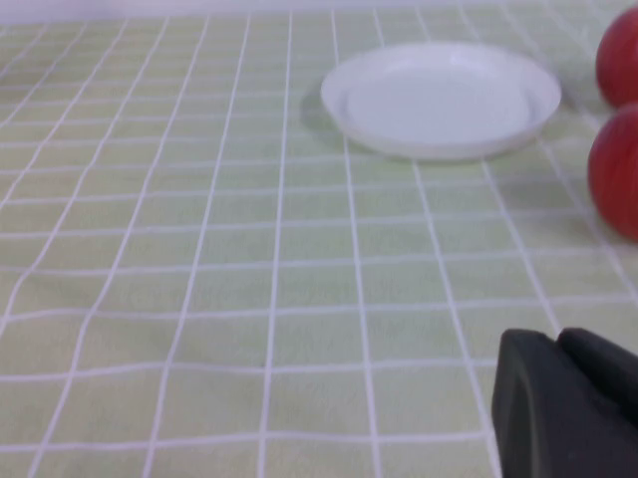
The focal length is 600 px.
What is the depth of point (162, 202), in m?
0.46
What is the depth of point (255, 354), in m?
0.33
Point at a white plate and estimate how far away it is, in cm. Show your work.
Pixel: (439, 99)
Edge pixels: (322, 101), (560, 101)
Size in the image = 560 - 322 = 238 px
Actual size: about 19.8 cm
Distance from the camera = focal length * actual size / size in the image = 600 * 19.8 / 238 = 49.9 cm
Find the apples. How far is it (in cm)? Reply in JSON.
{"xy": [616, 168], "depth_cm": 34.9}
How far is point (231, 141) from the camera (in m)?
0.53
